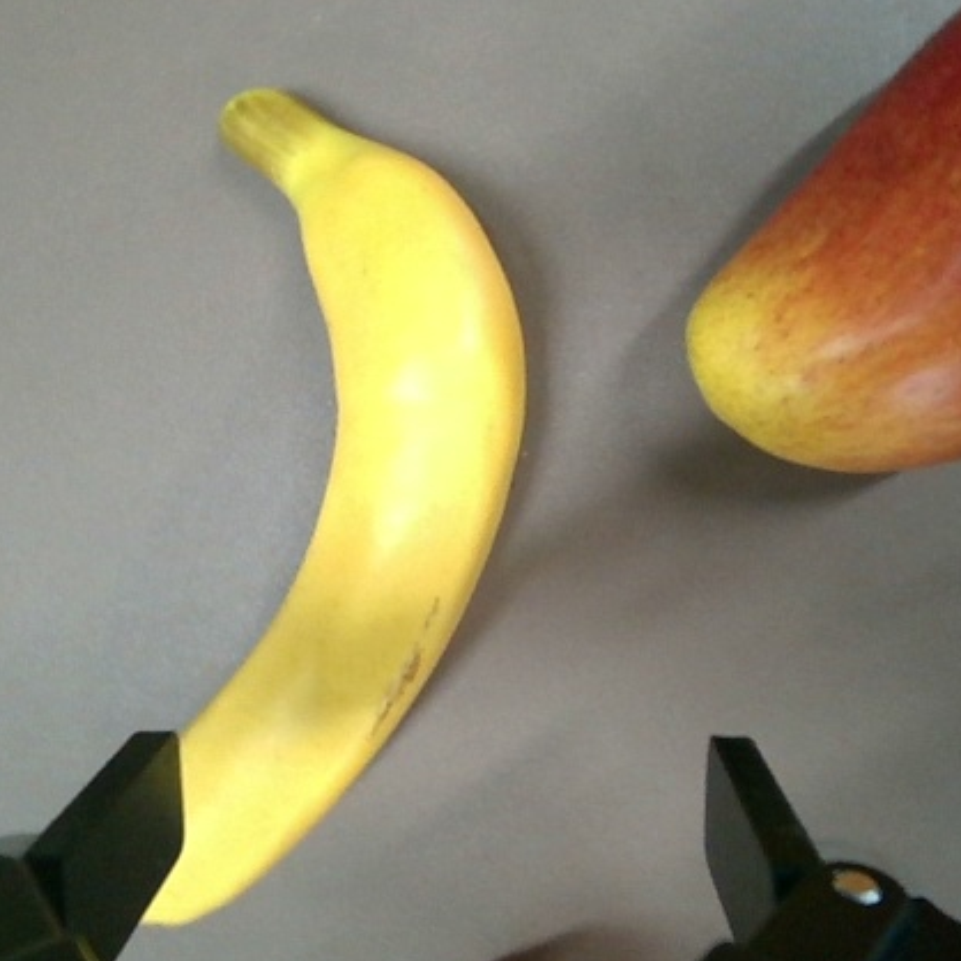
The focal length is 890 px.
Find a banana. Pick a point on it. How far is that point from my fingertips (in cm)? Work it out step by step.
Where the fingertips would meet: pixel (443, 783), depth: about 16.4 cm
Banana: pixel (412, 288), depth: about 17.3 cm
Forward = object depth - fingertip depth = 17.3 - 16.4 = 0.9 cm
Right of the fingertips: about -0.6 cm
Down from the fingertips: about -9.3 cm
Distance = sqrt(forward^2 + right^2 + down^2) = sqrt(0.9^2 + (-0.6)^2 + (-9.3)^2) = 9.4 cm
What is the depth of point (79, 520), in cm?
22.1
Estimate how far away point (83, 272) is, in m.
0.214
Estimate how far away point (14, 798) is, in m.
0.234
